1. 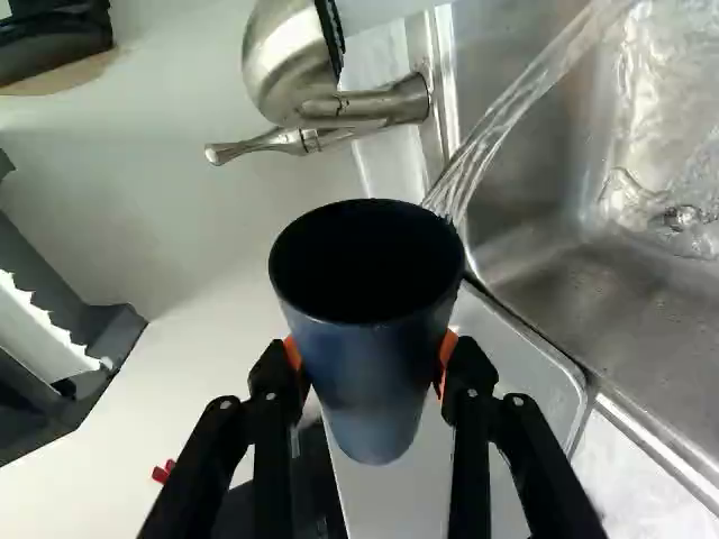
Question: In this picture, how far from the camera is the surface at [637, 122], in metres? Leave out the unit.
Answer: 0.312

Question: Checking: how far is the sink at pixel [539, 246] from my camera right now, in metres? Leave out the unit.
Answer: 0.408

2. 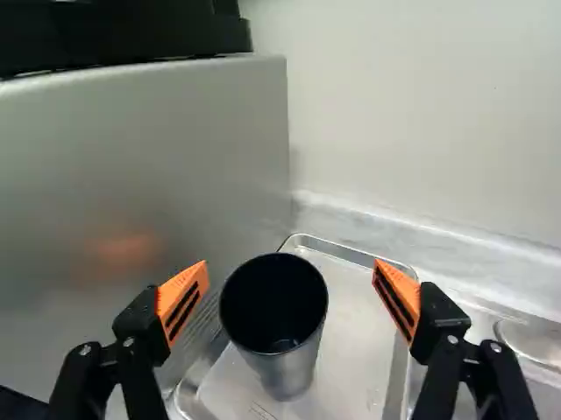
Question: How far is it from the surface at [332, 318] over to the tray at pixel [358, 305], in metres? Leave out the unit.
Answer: 0.049

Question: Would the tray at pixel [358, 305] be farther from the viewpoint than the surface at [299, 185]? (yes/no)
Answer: No

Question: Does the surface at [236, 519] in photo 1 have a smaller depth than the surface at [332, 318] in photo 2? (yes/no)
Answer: No

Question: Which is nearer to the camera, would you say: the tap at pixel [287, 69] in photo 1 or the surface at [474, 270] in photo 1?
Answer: tap at pixel [287, 69] in photo 1

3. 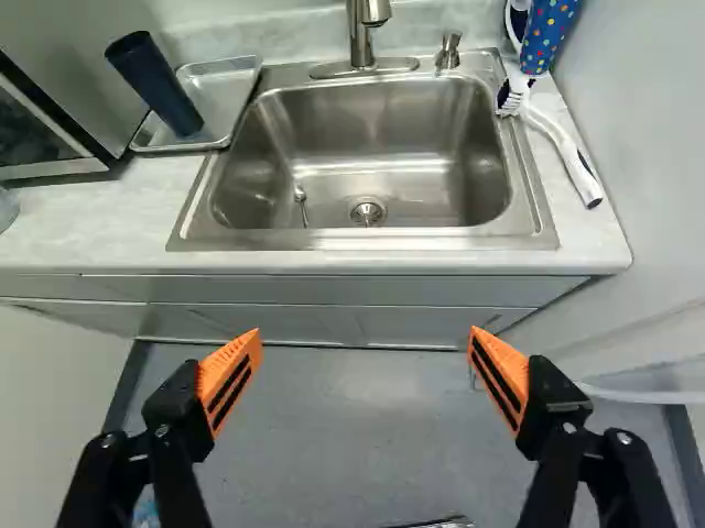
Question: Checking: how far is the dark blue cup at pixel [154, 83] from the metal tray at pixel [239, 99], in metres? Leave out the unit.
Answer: 0.181

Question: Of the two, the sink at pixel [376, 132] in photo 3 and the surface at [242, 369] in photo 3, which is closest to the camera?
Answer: surface at [242, 369] in photo 3

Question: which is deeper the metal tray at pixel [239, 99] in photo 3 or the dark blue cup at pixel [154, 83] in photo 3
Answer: metal tray

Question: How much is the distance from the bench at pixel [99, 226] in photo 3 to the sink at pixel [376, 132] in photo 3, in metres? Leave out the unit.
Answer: 0.648

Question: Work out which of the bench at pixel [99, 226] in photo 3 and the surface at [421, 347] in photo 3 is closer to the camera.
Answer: bench at pixel [99, 226] in photo 3

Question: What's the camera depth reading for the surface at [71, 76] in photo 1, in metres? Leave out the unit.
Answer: 0.302

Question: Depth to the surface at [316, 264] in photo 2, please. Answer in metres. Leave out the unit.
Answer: 0.410

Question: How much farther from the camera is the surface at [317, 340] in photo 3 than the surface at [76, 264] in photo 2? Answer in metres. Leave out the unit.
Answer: 0.917

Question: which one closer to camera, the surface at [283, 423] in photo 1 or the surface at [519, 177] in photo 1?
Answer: surface at [283, 423] in photo 1

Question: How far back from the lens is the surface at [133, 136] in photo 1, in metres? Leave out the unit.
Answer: 0.348

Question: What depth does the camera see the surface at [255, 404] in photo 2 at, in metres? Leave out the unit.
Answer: 0.243

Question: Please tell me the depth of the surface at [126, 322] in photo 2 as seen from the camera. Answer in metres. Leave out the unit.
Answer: 0.101

